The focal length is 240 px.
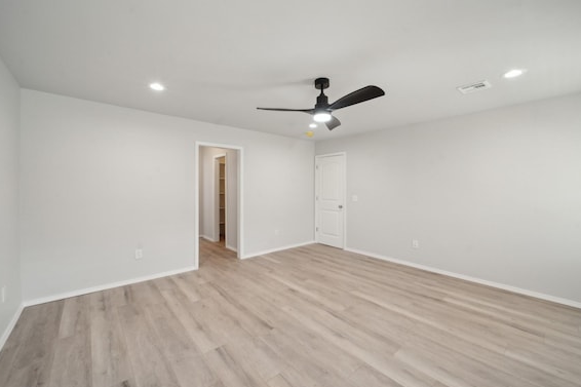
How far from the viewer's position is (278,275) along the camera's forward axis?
362cm

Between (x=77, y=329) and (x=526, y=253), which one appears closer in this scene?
(x=77, y=329)

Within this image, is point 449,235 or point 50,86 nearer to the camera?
point 50,86

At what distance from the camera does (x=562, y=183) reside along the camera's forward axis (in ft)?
8.80

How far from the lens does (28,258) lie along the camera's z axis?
279 cm

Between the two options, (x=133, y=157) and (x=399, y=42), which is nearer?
(x=399, y=42)

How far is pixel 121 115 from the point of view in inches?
131

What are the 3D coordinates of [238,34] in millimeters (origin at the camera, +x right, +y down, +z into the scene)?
(-365, -1141, 1735)

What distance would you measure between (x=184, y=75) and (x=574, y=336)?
14.4ft

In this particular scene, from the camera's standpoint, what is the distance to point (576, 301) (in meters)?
2.60

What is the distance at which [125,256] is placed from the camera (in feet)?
11.0

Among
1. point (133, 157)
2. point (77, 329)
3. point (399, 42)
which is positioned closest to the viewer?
point (399, 42)

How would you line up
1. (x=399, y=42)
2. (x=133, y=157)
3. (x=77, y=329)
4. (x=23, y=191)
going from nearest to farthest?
(x=399, y=42) < (x=77, y=329) < (x=23, y=191) < (x=133, y=157)

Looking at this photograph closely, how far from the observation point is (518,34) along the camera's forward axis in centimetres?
165

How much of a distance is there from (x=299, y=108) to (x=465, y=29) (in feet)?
6.55

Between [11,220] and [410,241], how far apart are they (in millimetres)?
5105

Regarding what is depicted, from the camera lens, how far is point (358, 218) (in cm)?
484

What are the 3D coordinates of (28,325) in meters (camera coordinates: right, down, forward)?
(-2.48, 1.26, 2.37)

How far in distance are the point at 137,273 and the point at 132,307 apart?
0.84m

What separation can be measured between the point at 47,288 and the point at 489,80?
17.6 feet

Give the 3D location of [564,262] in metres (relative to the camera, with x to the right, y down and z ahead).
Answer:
(3.24, 0.81, 2.68)

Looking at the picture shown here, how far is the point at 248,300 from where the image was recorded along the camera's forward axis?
2.85m

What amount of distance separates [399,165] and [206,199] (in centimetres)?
466
